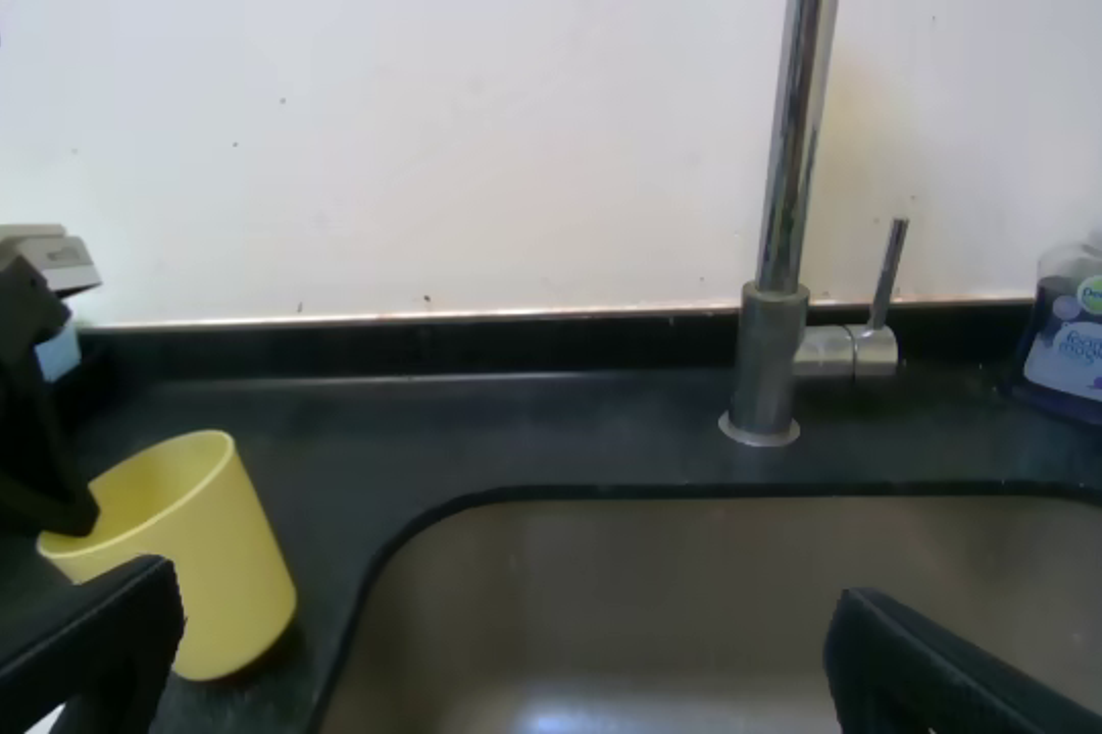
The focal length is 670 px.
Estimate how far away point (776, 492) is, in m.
0.367
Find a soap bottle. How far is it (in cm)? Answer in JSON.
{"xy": [1088, 325], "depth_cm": 39.0}
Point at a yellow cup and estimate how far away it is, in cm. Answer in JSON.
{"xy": [188, 555], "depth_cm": 24.0}
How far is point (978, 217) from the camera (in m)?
0.457
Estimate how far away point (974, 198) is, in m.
0.453
